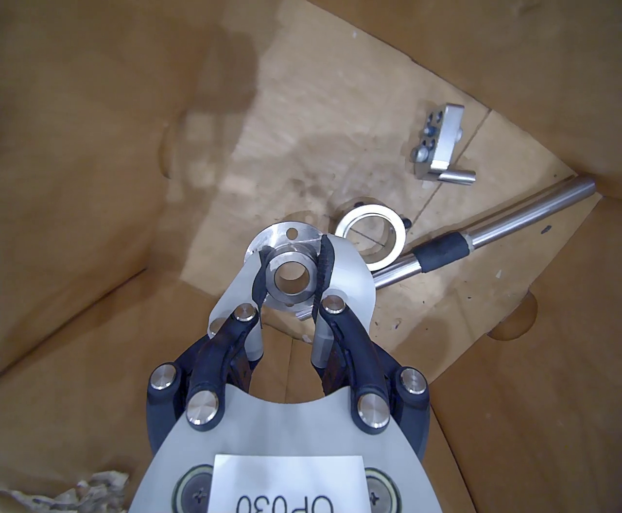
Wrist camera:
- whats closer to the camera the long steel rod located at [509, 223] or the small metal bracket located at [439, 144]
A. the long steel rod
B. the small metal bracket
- B
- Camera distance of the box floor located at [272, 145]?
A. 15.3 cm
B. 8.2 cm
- A
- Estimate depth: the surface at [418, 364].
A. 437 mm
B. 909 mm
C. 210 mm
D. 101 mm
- C
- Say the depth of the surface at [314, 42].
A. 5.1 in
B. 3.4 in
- A
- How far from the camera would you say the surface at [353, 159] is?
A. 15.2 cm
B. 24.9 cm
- A
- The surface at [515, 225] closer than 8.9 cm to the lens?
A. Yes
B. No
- B
